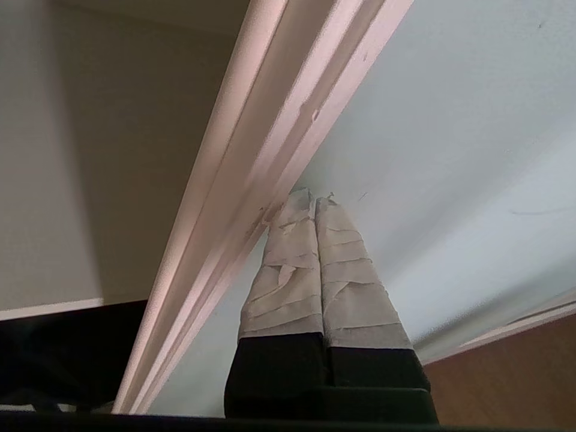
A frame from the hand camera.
Query: Compute the depth of the spot at pixel column 15, row 101 in camera coordinates. I need it in inches.
Result: 17.9 inches
Query: Compute the depth of the spot at pixel column 55, row 165 in camera coordinates. I need it in inches.
Result: 17.0 inches
Query: Compute the depth of the spot at pixel column 95, row 122 in camera coordinates. I need it in inches.
Result: 19.3 inches
Query: Compute the depth of the spot at pixel column 114, row 265 in camera coordinates. I need it in inches.
Result: 15.3 inches
